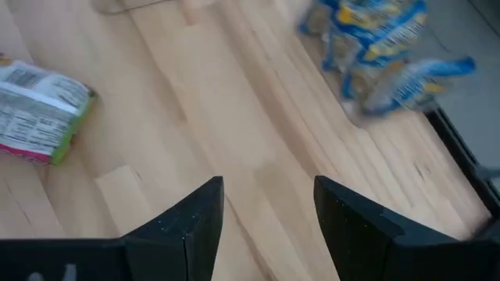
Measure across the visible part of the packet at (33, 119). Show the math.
Real span ≈ 10.0 cm
Endpoints: (21, 156), (49, 72)
Apparent span = sqrt((49 - 21)^2 + (156 - 72)^2) = 89 px
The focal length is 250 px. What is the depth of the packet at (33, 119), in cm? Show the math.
Depth = focal length * real span / apparent span = 250 * 10.0 / 89 = 28.1 cm
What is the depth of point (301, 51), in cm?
43.0
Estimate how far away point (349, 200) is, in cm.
8.1
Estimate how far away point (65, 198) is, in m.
0.293
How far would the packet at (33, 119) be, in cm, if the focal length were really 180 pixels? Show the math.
Depth = focal length * real span / apparent span = 180 * 10.0 / 89 = 20.2 cm
